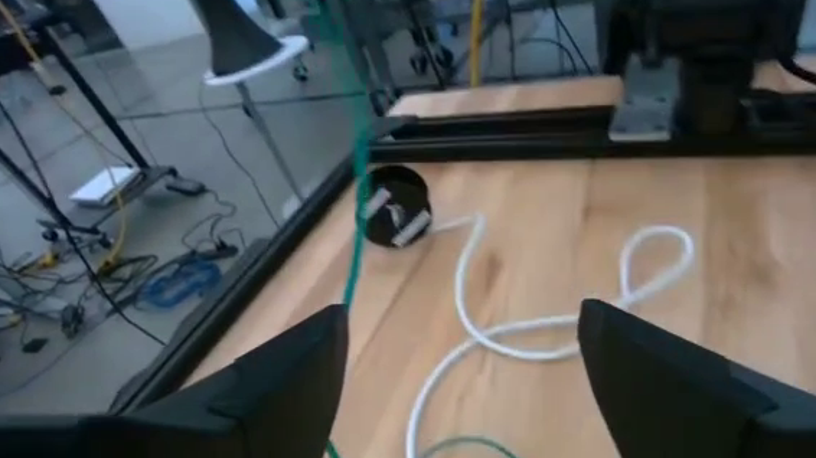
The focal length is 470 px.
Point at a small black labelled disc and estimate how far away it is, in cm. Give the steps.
Pixel: (397, 208)
Edges: (395, 166), (395, 247)
Apparent span = 247 - 166 = 81 px
True span: about 7.1 cm
Distance from the camera = focal length * true span / apparent span = 470 * 7.1 / 81 = 41.2 cm
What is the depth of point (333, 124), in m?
2.625
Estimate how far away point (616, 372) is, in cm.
9.0
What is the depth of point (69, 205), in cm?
247.0
